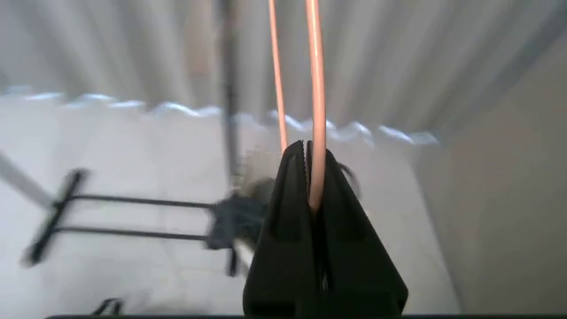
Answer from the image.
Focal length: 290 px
The 3D distance between the point at (192,128) and the point at (221,99) comes to 20.9 cm.
In camera coordinates, the point at (457,209) has a depth of 115.7 cm.
The point at (550,31) appears at a camera distance of 104.0 cm.
The point at (547,293) and the point at (186,295) differ in depth, and the closer of them is the point at (547,293).
In this image, the depth of the point at (192,128) is roughly 144.4 cm.
